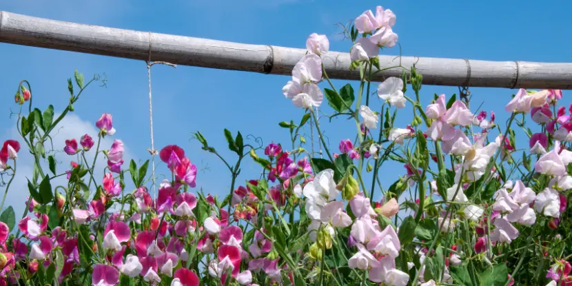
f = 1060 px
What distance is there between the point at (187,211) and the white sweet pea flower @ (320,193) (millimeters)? It comes to 196 mm.
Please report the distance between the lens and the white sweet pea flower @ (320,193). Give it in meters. I'd say 1.01 m.
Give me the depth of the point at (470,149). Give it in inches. About 42 in from the camera.
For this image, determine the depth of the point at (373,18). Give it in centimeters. Somewhere near 115 cm.
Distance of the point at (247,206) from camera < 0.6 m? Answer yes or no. No
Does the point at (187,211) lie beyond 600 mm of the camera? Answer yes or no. Yes
